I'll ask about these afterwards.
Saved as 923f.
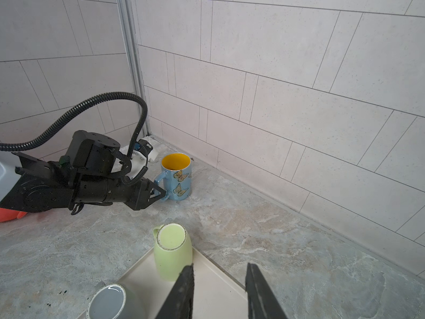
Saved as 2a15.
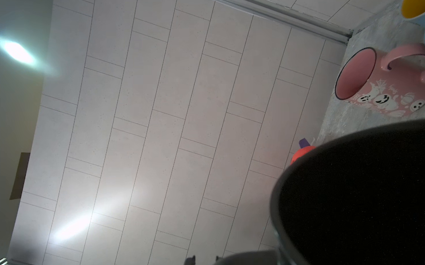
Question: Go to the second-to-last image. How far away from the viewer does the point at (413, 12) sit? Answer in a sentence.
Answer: The depth is 29.7 cm.

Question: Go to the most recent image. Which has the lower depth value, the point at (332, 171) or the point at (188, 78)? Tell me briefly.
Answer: The point at (332, 171).

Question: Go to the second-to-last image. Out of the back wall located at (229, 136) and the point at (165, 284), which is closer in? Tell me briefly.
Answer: The point at (165, 284), it seems.

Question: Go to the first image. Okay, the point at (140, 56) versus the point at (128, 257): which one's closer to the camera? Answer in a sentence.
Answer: The nearer one is the point at (128, 257).

